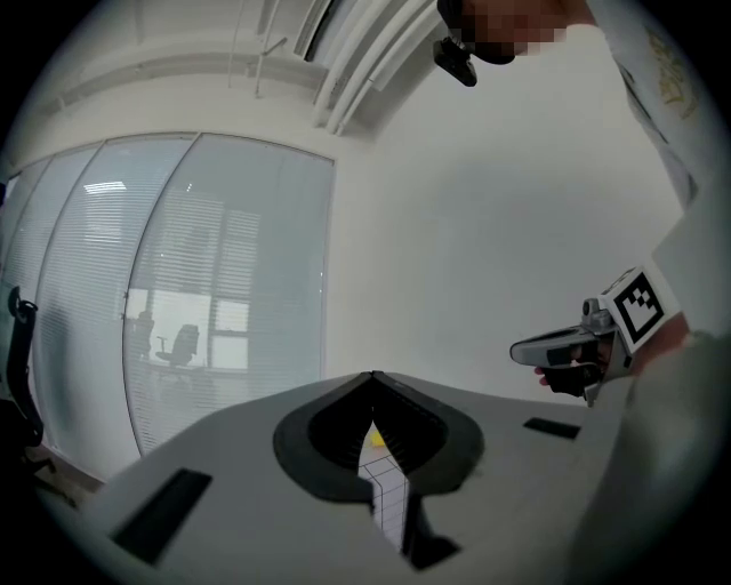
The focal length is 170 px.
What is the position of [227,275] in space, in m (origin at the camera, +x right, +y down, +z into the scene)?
(-0.684, -0.072, 0.706)

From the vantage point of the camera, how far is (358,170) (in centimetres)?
125.0

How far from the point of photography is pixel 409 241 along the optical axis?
80.8cm

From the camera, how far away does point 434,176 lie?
691 mm

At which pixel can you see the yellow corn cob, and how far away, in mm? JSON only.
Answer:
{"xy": [375, 438], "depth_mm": 461}

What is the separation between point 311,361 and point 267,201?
3.086 ft

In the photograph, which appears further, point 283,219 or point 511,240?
point 283,219

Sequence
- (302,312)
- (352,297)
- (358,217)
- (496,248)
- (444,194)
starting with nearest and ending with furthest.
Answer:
(496,248) → (444,194) → (302,312) → (352,297) → (358,217)

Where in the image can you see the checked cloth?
(388, 494)

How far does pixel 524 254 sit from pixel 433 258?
0.341 meters

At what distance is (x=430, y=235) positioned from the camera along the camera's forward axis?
27.41 inches

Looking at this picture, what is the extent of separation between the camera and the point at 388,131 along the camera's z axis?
1116mm

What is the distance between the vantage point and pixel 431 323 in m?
0.646

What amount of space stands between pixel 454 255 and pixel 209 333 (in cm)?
109.9

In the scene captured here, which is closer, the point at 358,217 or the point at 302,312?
the point at 302,312

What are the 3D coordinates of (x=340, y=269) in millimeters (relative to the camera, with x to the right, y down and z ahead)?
(-159, -129, 1013)

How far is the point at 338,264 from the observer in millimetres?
1011

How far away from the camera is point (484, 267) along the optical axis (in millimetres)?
477

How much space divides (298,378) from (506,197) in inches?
45.18
